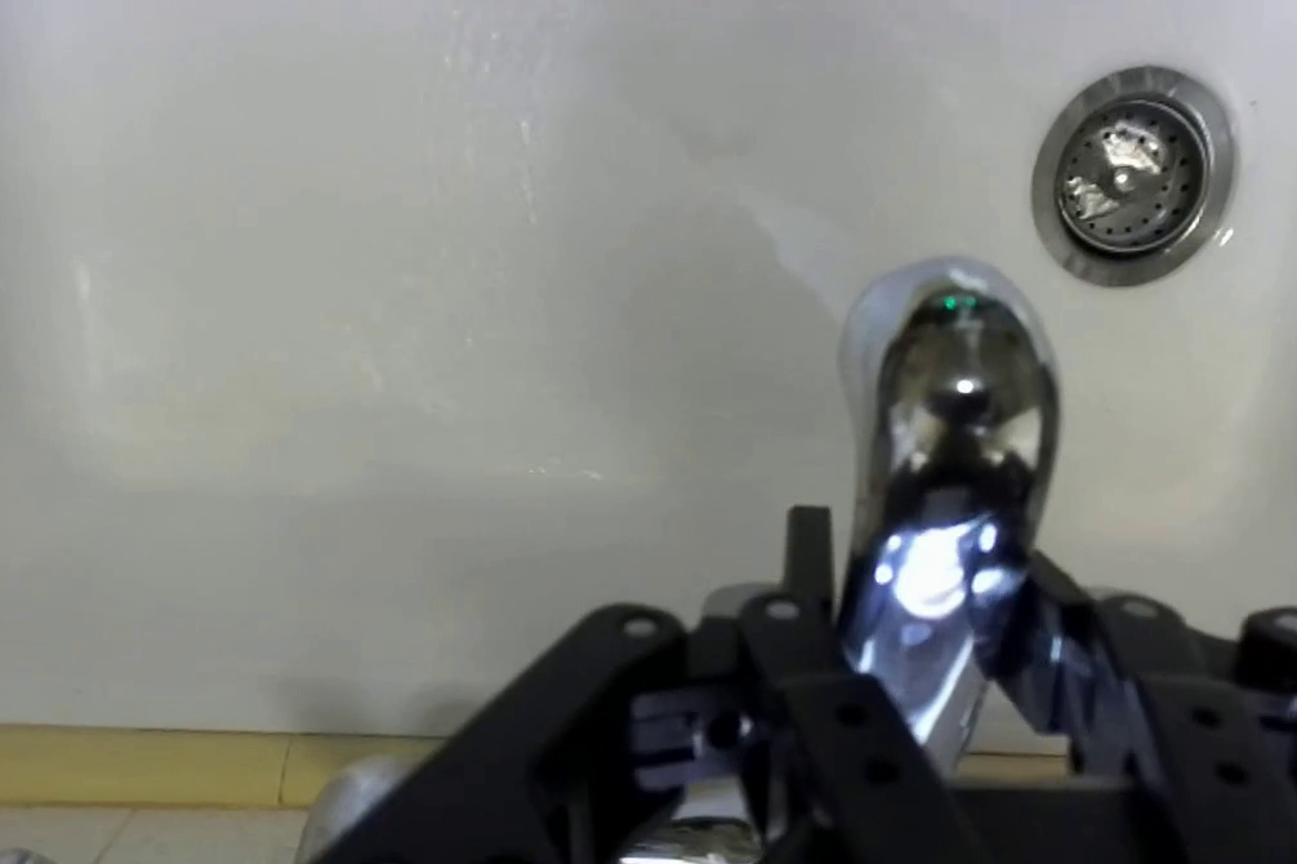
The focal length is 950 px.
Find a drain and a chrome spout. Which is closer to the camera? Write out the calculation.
Drain: at (1132, 176), depth ~ 50.0 cm
Chrome spout: at (944, 350), depth ~ 13.8 cm
Comparison: 13.8 < 50.0
Closer to the camera: chrome spout
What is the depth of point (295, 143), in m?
0.450
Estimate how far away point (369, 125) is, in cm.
45.2
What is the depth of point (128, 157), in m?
0.442
